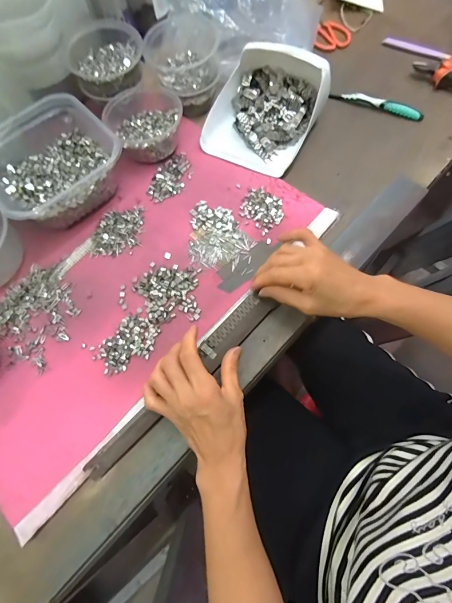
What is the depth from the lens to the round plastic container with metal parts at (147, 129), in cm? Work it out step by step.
Edge pixels: (101, 119), (181, 119)
Actual size across the line of sight ≈ 12.4 cm
Apparent size = 181 − 101 = 80 px
Focal length ≈ 320 px
Distance from the camera = focal length × actual size ÷ apparent size = 320 × 12.4 ÷ 80 = 49.6 cm
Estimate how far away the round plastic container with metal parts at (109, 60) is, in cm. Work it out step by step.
Edge pixels: (105, 18), (105, 101)
Actual size across the line of sight ≈ 12.9 cm
Apparent size = 101 − 18 = 83 px
Distance from the camera = focal length × actual size ÷ apparent size = 320 × 12.9 ÷ 83 = 49.7 cm
